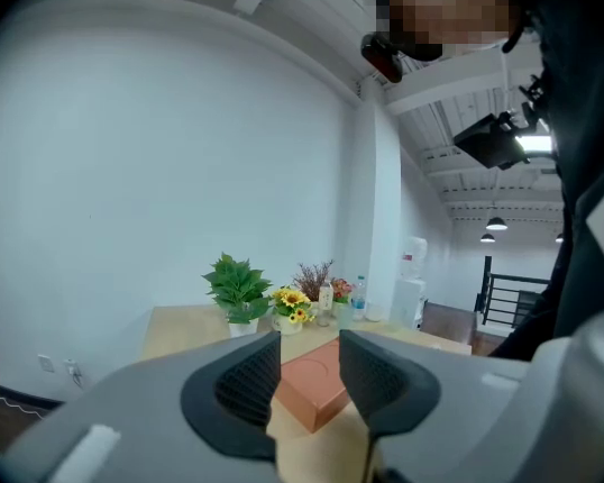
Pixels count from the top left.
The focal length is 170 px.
**Work out how far point column 230, row 358 is from the camera's viewpoint. [metres]**
It's 0.07 m away.

**How far is the box located at column 314, row 385 from me, looking through this camera? [metres]**
I'd say 0.28 m.

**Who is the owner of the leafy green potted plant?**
The photo does not show who owns the plant, so this cannot be determined.

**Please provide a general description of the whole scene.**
The view looks past two dark gripper fingers towards a reddish-orange block-like object on a light-coloured table. Potted plants, flowers and bottles stand farther back on the table, in front of a plain pale wall. To the right are a person in dark clothing, a water dispenser and a high-ceilinged interior with hanging lamps and a dark railing.

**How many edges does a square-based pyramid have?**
Eight edges

**Estimate the distance that separates point column 341, row 210 and the box located at column 314, row 385. [metres]**
approx 1.24 m

**Where along the depth axis is point column 336, row 198, counting from the camera? [metres]**
Roughly 1.31 m from the viewpoint.

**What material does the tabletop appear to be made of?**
Wood or wood-look laminate

